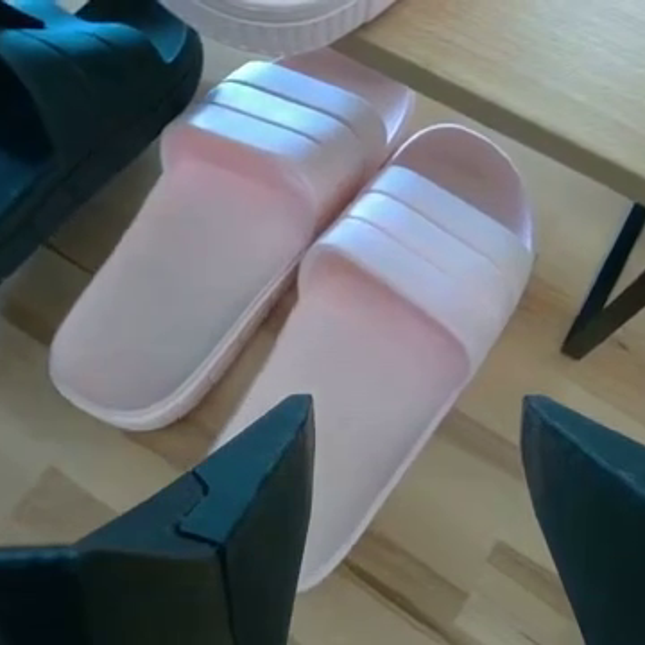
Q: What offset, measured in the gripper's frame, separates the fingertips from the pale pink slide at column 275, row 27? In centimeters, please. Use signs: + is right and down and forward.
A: (-4.1, -7.7, 9.3)
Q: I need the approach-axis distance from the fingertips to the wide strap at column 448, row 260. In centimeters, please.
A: 16.2
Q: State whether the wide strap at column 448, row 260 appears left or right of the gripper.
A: right
